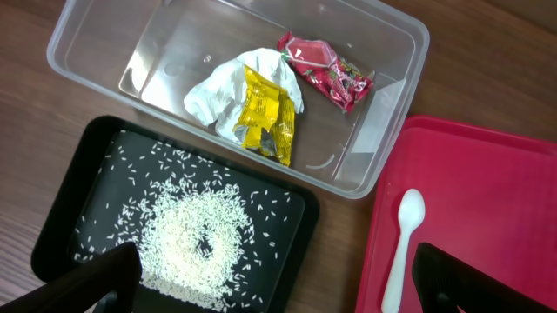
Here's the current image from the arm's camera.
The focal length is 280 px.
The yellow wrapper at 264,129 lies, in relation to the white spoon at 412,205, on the left side of it in the image.
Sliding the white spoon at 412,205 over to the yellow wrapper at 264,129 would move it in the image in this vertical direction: up.
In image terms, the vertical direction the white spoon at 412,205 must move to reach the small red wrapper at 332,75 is up.
